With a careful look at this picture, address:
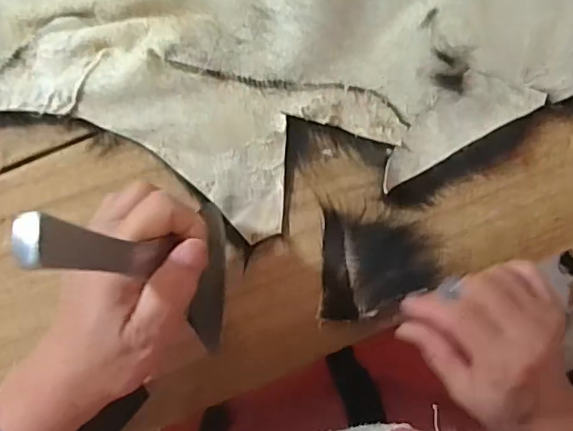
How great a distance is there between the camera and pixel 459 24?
37.7cm

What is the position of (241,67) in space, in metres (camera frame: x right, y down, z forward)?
(-0.028, -0.097, 0.388)

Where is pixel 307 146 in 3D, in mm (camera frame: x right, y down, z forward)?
(17, -48, 397)

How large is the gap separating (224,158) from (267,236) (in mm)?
61

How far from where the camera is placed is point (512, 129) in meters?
0.382

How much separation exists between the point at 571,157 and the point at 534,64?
0.073m

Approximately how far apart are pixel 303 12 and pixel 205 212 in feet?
0.483

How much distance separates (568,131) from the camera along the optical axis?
388mm

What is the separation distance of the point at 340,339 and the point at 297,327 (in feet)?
0.105

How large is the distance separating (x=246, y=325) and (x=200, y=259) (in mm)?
109

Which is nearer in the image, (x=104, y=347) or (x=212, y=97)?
(x=104, y=347)

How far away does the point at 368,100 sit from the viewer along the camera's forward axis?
1.269 ft

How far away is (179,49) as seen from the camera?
38.3 cm

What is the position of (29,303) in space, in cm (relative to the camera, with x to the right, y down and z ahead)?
(-17.4, 6.2, 41.0)

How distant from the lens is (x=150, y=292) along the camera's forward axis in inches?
11.67

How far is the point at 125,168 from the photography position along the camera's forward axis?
407mm

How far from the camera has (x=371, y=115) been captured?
0.387m

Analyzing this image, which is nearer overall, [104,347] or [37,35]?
[104,347]

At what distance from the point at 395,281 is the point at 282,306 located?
3.31 inches

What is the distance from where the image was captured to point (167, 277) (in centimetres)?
29.8

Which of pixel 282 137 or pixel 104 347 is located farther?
pixel 282 137
